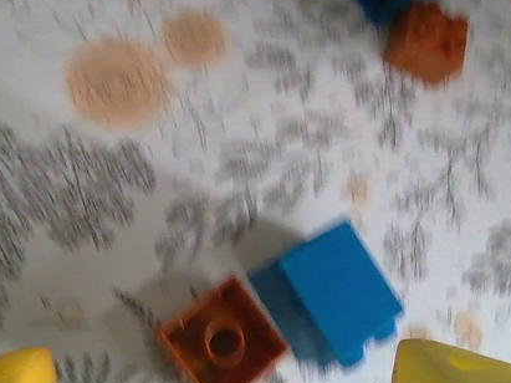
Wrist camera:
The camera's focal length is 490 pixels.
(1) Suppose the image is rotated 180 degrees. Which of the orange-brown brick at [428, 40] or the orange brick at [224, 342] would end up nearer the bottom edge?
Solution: the orange-brown brick
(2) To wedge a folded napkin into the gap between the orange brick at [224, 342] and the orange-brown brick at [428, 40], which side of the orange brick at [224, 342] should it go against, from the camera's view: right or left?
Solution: right
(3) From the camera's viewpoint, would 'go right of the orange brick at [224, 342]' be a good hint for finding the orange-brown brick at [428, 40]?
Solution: yes
